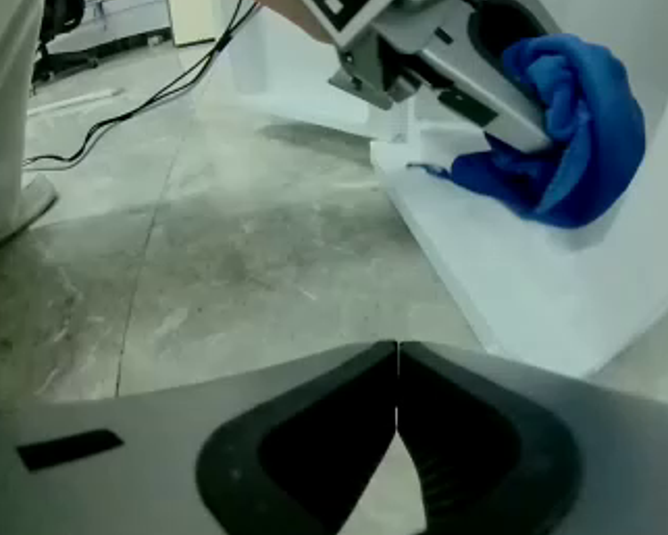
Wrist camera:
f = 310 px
1. How far off is the cloth at <573, 136> from whoever took this picture (inches)? Format: JSON
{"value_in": 5.0}
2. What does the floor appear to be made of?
Concrete or stone-like tile
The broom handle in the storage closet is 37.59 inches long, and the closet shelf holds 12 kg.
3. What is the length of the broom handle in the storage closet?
37.59 inches
4. From the viewpoint of this shot, is the spot at <294, 275> under 4 inches away? Format: JSON
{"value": false}
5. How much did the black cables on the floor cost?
The photo can't show what the cables cost, so I can't tell.
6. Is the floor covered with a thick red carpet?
No, the floor is bare, smooth and greyish.
